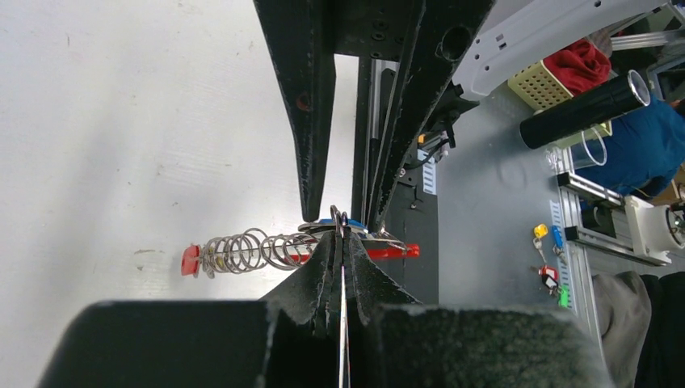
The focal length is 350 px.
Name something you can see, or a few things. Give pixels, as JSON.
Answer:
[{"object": "wire coil", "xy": [245, 251]}, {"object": "keyring", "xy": [339, 224]}]

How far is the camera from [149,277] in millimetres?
338

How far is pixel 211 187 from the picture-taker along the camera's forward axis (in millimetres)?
393

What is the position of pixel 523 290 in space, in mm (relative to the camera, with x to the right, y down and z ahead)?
(320, 169, 631)

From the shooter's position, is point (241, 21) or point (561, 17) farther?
point (241, 21)

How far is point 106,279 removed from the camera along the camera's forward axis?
320mm

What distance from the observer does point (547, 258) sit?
698 millimetres

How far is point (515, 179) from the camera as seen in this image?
712 millimetres

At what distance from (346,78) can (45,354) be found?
18.71 inches

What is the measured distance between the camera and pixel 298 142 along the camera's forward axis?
12.8cm

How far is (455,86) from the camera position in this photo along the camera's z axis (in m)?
0.433

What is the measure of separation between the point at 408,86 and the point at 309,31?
0.035 meters

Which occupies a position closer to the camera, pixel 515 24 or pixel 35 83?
pixel 35 83

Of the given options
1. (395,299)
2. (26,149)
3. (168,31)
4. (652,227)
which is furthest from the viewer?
(652,227)

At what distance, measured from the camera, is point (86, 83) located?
0.356m

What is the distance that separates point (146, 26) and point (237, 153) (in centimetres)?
17.9

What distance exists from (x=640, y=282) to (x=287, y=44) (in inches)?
44.02

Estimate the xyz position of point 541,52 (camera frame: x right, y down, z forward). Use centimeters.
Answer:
(21.7, -16.1, 38.7)
